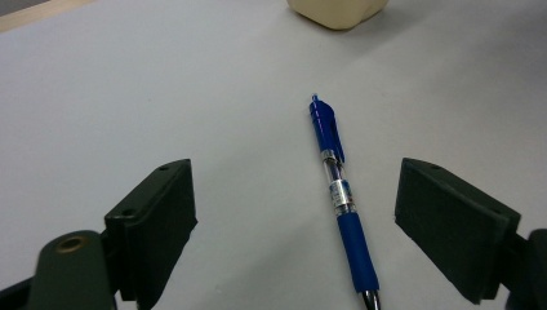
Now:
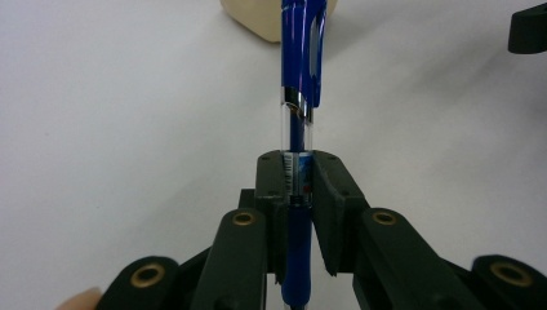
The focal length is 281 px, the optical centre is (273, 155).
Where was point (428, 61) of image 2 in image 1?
[482, 40]
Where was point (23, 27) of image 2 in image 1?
[127, 28]
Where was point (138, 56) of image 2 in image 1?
[218, 44]
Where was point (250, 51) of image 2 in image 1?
[314, 37]
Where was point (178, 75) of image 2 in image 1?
[253, 57]
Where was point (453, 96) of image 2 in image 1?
[511, 67]
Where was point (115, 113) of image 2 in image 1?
[203, 85]
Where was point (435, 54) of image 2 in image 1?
[488, 34]
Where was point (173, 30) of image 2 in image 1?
[246, 25]
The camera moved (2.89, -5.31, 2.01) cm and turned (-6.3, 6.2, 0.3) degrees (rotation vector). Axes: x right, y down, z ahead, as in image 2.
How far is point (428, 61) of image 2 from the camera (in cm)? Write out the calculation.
Same point in image 1: (482, 40)
Lens distortion: small
Corrected for the turn = (482, 40) rotated by (6.3, -6.2, -0.3) degrees = (446, 11)
Parallax in y = 11 − 61 = -50 px
Pixels from centre = 11 − 155 = -144 px
Depth = (focal length × move down − pixels from centre × move ahead) / parallax = (281 × (-5.31) − (-144) × 2.01) / (-50) = (-1492.11 − (-289.44)) / (-50) = -1202.67 / (-50) = 24.1 cm
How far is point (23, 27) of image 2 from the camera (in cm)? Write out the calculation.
Same point in image 1: (127, 28)
Lens distortion: small
Corrected for the turn = (127, 28) rotated by (6.3, -6.2, -0.3) degrees = (74, -21)
Parallax in x = 74 − 23 = 51 px
Pixels from centre = 74 − 273 = -199 px
Depth = (focal length × move right − pixels from centre × move ahead) / parallax = (281 × 2.89 − (-199) × 2.01) / 51 = (812.09 − (-399.99)) / 51 = 1212.08 / 51 = 23.8 cm
